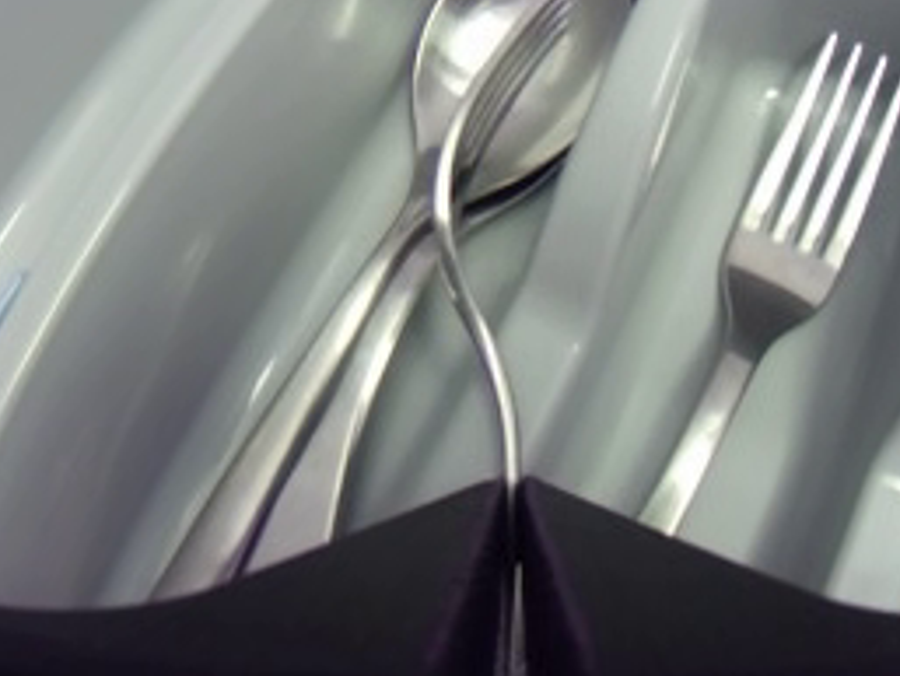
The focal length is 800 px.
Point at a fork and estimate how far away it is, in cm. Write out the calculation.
Position in the image: (789, 239)
Endpoints: (723, 269), (811, 313)
Size in the image = sqrt((811 - 723)^2 + (313 - 269)^2) = 98 px
Actual size ≈ 1.9 cm
Depth = focal length * actual size / size in the image = 800 * 1.9 / 98 = 15.5 cm
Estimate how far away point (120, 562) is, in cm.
13.4
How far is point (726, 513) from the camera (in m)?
0.13
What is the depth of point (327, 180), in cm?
15.9
